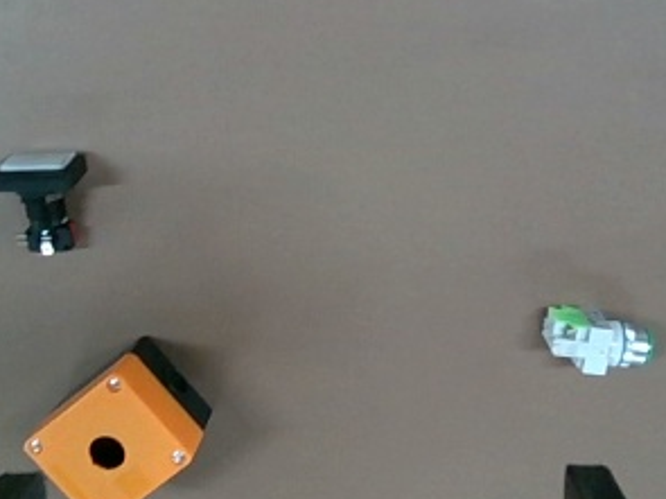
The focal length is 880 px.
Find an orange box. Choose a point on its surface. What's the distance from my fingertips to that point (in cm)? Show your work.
Where the fingertips would meet: at (311, 489), depth ≈ 16.4 cm
Orange box: at (125, 432), depth ≈ 51.1 cm
Ahead = object depth - fingertip depth = 51.1 - 16.4 = 34.7 cm
Right of the fingertips ≈ -13.1 cm
Down from the fingertips ≈ 9.8 cm
Distance = √(ahead² + right² + down²) = √(34.7² + (-13.1)² + 9.8²) = 38.4 cm
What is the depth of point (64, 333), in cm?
56.8
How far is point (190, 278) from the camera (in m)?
0.559
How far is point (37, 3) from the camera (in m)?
0.531
